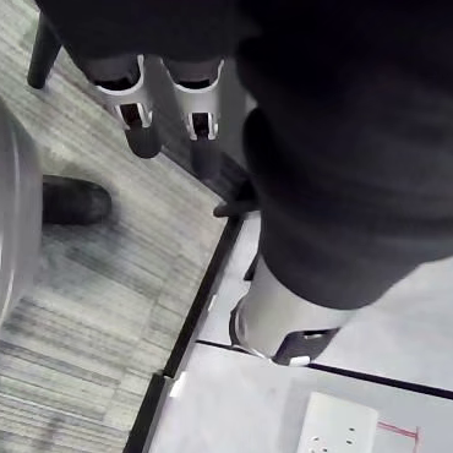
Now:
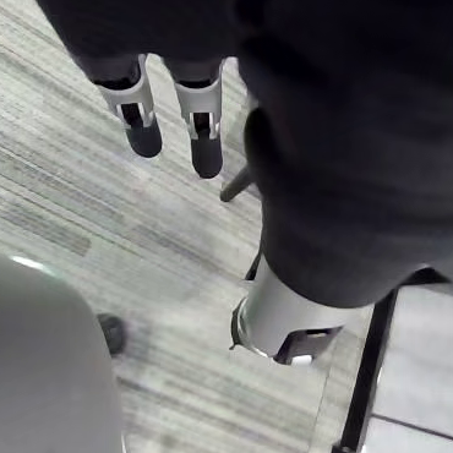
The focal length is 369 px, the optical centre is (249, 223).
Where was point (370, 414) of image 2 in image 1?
[195, 340]
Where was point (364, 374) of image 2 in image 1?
[198, 302]
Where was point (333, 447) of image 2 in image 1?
[154, 374]
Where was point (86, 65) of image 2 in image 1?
on the gripper
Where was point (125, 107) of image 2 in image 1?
on the gripper
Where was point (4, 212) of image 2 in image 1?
out of view
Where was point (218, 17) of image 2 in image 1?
on the gripper
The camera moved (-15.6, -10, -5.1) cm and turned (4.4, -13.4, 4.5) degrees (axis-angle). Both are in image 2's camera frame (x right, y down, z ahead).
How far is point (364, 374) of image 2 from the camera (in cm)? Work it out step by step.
Match in image 1: (198, 302)
Lens distortion: small
Without the rotation = (198, 302) rotated by (-4.4, 13.4, -4.5) degrees = (292, 332)
Parallax in x = 292 − 364 = -72 px
Pixels from centre = 292 − 249 = 43 px
Depth = (focal length × move right − pixels from centre × move ahead) / parallax = (369 × (-15.6) − 43 × (-5.1)) / (-72) = (-5756.4 − (-219.3)) / (-72) = -5537.1 / (-72) = 76.9 cm
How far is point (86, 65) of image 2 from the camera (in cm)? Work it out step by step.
Match in image 1: it moves with the camera, so can't triangulate
Estimated depth ≈ 9.7 cm
